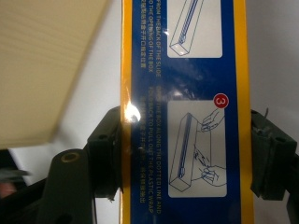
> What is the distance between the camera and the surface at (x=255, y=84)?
~6.1 inches
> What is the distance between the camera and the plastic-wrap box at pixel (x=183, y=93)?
~3.3 inches
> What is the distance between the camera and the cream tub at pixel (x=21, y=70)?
~10.1 inches
